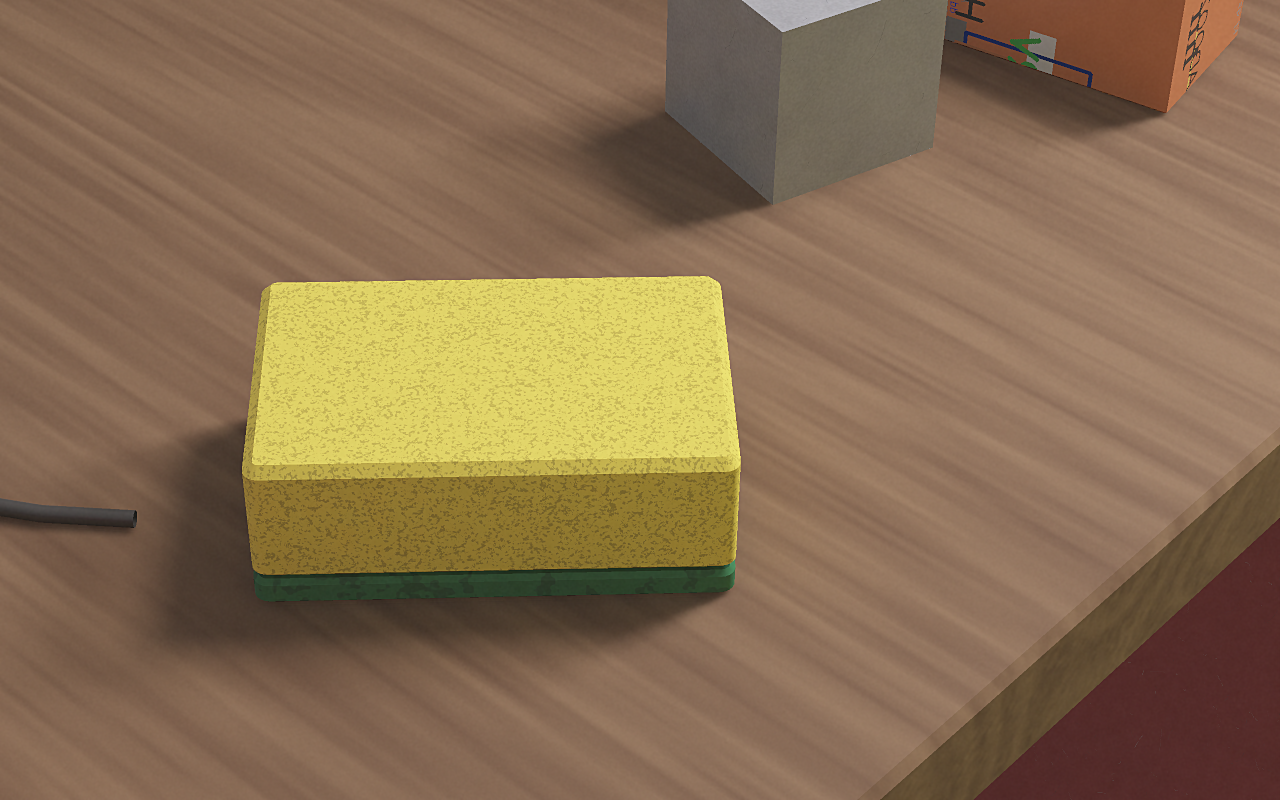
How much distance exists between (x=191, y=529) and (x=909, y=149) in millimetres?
204

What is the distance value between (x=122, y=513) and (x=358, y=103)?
6.22 inches

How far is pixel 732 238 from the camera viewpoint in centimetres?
59.2

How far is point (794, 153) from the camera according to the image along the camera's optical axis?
59.7cm

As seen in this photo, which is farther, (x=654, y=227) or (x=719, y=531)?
(x=654, y=227)

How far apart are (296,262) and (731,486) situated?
145 mm

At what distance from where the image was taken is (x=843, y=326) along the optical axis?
568mm

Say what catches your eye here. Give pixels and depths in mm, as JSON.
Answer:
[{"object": "sponge", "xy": [491, 439], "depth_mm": 484}]

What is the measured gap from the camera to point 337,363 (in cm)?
50.1

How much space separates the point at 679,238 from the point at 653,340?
0.09 meters

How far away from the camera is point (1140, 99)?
636 mm

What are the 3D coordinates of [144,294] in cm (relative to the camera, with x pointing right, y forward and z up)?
(-10.9, 57.3, 2.3)

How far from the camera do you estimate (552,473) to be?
48.0 cm

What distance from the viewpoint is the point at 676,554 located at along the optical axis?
494 mm

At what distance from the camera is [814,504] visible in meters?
0.52

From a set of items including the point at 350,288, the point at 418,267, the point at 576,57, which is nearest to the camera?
the point at 350,288

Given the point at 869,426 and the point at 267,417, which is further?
the point at 869,426

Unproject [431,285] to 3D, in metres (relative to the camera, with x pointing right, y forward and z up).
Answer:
(-0.042, 0.521, 0.023)
